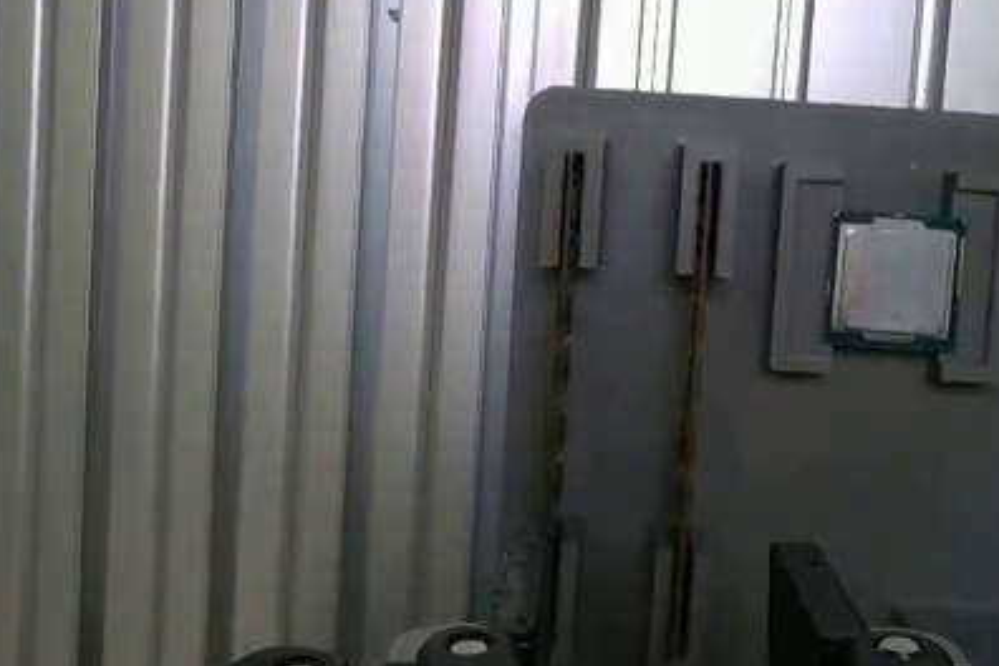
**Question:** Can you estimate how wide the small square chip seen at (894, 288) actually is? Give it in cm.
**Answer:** Roughly 3.4 centimetres

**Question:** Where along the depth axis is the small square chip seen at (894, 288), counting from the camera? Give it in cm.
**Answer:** Roughly 27.0 centimetres

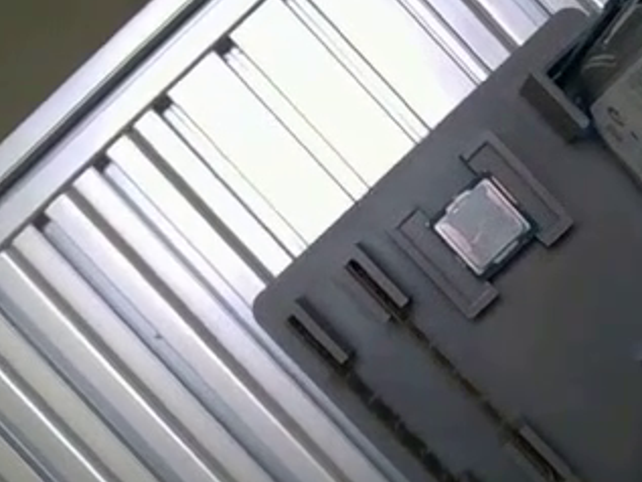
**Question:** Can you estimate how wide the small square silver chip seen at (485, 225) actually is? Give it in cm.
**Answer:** Roughly 3.5 centimetres

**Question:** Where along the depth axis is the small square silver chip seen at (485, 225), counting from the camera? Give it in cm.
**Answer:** Roughly 35.5 centimetres

